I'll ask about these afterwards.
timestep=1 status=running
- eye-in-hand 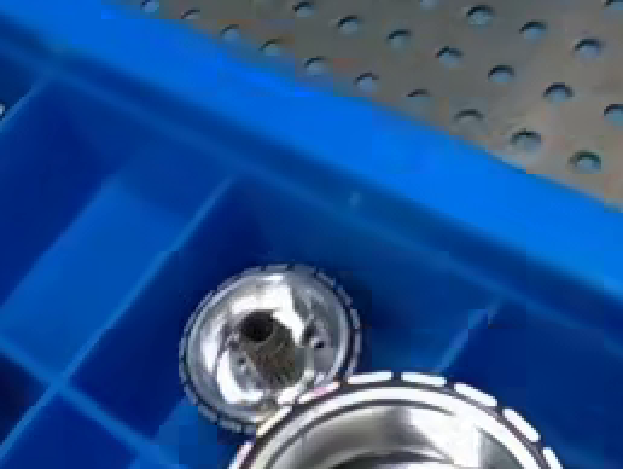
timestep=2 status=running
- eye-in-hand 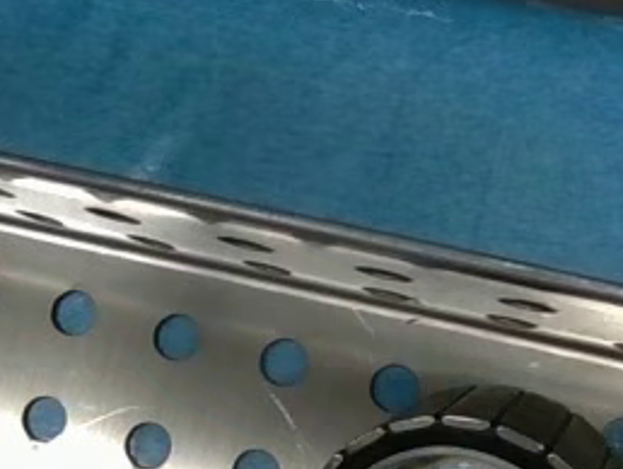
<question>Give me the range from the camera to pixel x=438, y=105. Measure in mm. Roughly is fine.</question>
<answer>Around 103 millimetres</answer>
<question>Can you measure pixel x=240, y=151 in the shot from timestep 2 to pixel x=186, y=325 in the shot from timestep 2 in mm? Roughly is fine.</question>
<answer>Around 25 millimetres</answer>
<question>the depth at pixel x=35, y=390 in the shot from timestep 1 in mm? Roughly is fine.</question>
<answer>Around 181 millimetres</answer>
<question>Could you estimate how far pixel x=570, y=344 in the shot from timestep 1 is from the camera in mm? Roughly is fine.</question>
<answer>Around 146 millimetres</answer>
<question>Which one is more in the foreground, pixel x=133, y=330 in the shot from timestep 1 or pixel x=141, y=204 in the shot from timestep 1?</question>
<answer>Pixel x=133, y=330 in the shot from timestep 1</answer>
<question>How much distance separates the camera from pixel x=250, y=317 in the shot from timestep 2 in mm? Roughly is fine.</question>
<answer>Around 118 millimetres</answer>
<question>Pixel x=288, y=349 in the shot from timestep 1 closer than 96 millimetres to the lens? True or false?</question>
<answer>False</answer>
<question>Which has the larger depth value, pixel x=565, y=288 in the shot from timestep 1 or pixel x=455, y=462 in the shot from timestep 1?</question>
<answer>Pixel x=565, y=288 in the shot from timestep 1</answer>
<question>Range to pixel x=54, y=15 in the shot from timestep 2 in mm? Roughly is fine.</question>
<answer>Around 113 millimetres</answer>
